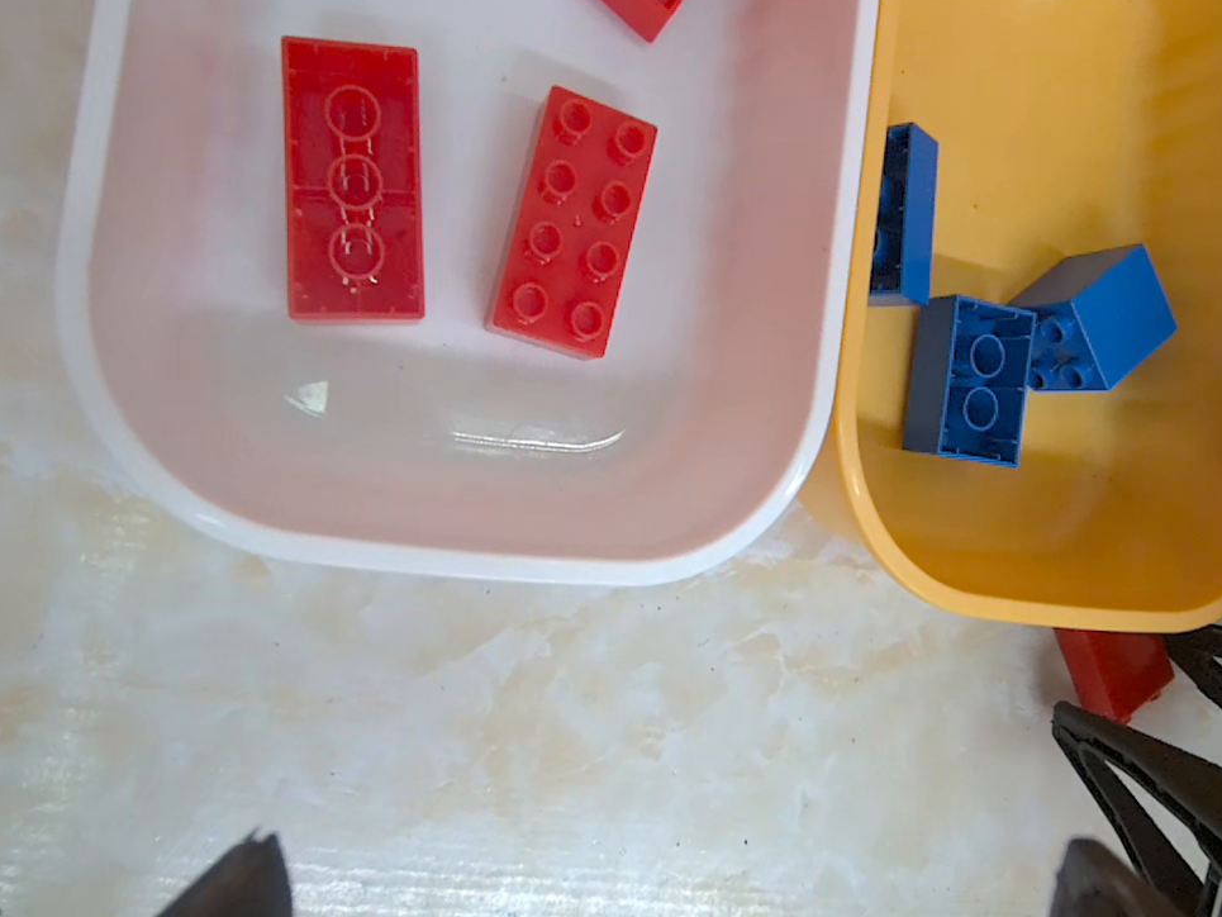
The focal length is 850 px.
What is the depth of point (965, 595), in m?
0.220
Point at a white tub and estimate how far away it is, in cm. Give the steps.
Position in the image: (472, 566)
Endpoints: (89, 53), (857, 136)
Apparent span = sqrt((857 - 89)^2 + (136 - 53)^2) = 772 px
Physical span ≈ 16.3 cm
Distance from the camera = focal length * physical span / apparent span = 850 * 16.3 / 772 = 17.9 cm
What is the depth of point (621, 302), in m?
0.256
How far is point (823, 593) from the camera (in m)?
0.281
